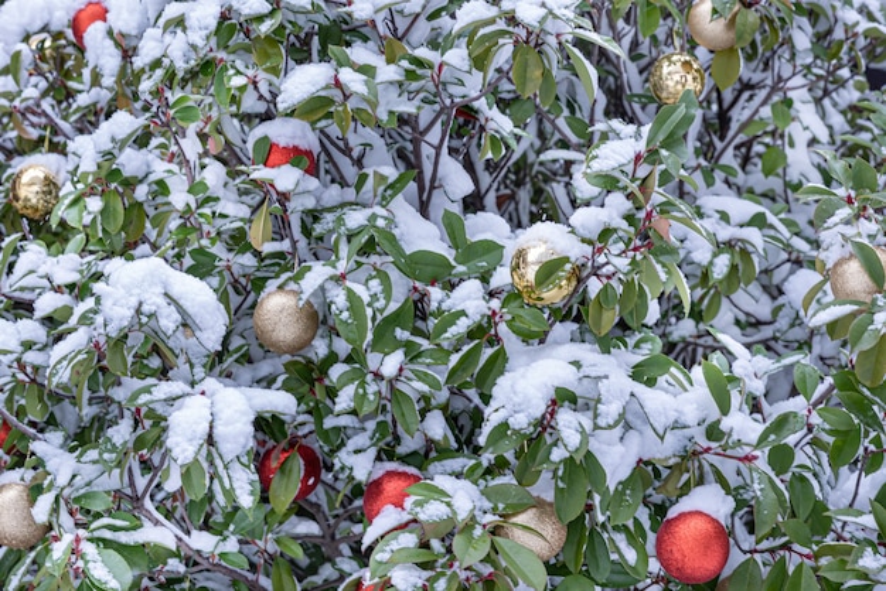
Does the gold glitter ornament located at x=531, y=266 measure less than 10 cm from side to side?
Yes.
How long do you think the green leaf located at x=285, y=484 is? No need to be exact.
About 7 cm.
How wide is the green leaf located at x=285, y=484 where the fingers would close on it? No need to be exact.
About 3 cm.
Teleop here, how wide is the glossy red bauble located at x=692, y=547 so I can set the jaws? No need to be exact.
About 8 cm.
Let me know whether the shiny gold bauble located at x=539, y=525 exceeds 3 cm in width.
Yes.
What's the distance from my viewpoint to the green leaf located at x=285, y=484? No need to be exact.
About 156 cm.
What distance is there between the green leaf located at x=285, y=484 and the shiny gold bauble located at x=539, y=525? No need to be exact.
About 32 cm.
